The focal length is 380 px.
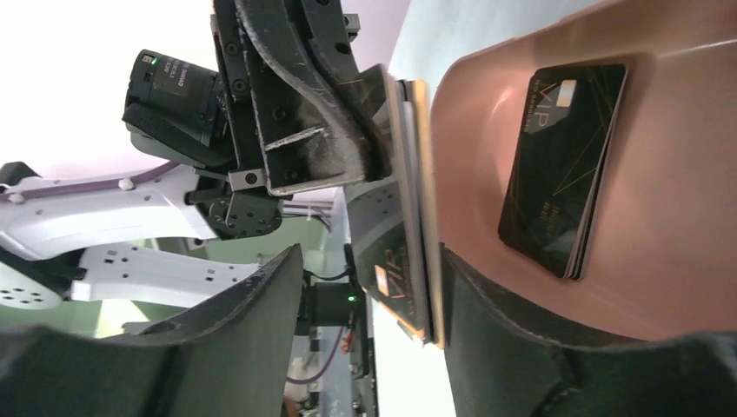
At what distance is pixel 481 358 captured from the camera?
91 mm

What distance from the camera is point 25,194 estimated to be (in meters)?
0.320

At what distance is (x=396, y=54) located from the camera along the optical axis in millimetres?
453

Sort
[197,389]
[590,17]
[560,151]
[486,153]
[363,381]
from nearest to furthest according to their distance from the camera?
[197,389], [590,17], [560,151], [486,153], [363,381]

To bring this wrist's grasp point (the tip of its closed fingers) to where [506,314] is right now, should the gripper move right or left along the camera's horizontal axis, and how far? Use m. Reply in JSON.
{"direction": "right", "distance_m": 0.030}

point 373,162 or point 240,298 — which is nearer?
point 240,298

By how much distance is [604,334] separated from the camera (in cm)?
6.5

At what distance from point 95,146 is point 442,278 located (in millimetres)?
759

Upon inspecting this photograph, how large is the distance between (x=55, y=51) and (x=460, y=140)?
578mm

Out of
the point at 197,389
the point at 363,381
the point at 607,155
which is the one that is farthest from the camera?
the point at 363,381

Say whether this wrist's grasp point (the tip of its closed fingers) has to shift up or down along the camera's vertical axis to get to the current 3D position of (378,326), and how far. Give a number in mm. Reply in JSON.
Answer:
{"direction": "down", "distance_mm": 125}

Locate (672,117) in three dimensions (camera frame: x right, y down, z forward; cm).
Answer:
(9.7, -2.9, 11.9)

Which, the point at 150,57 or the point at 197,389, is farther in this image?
the point at 150,57

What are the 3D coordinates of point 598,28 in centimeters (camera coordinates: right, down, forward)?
(7.2, -5.8, 11.8)

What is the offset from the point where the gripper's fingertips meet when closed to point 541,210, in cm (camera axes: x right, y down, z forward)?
(7.9, -1.6, 2.0)

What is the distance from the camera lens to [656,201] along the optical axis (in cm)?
12.3

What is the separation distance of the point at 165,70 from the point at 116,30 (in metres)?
0.347

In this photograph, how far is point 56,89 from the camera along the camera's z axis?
21.65 inches

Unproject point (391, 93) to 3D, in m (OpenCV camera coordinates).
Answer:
(0.006, -0.034, 0.112)

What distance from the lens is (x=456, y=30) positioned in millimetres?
296

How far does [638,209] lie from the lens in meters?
0.129

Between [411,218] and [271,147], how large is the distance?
3.32 inches

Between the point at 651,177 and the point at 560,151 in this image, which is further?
the point at 560,151

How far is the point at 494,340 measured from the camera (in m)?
0.080

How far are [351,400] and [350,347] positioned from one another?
0.097 m

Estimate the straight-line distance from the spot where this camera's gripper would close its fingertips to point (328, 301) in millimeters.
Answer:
395
